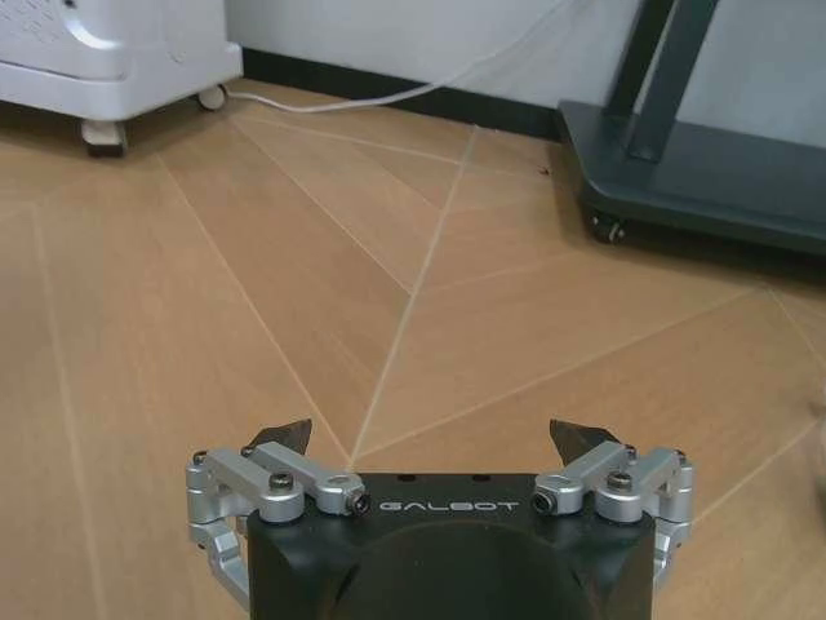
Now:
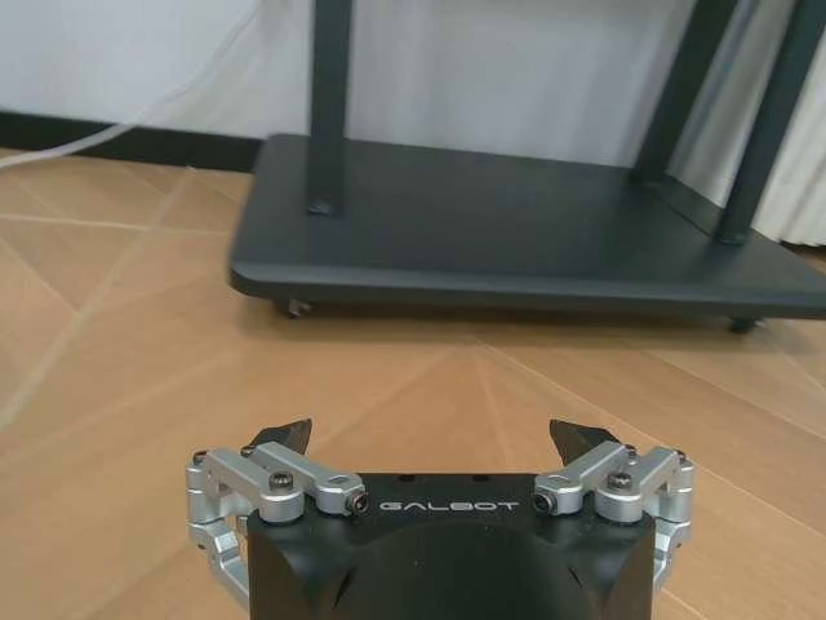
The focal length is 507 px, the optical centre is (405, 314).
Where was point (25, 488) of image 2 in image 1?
[459, 306]
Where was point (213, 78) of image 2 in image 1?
[519, 49]
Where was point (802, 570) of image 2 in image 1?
out of view
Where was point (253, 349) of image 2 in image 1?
[581, 257]
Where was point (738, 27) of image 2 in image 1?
out of view
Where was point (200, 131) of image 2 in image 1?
[493, 94]
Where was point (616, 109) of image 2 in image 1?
out of view
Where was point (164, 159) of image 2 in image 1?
[456, 116]
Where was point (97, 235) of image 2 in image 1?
[428, 163]
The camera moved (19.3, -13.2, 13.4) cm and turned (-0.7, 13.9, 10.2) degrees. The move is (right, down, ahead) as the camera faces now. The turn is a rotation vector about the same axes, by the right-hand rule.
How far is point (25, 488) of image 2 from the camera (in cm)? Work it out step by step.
In image 1: (459, 306)
Lens distortion: small
Without the rotation = (459, 306) rotated by (0.7, -13.9, -10.2) degrees = (333, 301)
Disparity in x = 333 − 25 = 308 px
Pixels from centre = 333 − 405 = -72 px
Depth = (focal length × move right − pixels from centre × move ahead) / disparity = (507 × 19.3 − (-72) × 13.4) / 308 = (9785.1 − (-964.8)) / 308 = 10749.9 / 308 = 34.9 cm
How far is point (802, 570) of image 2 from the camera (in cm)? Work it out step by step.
In image 1: out of view, so can't triangulate
Estimated depth ≈ 37.3 cm
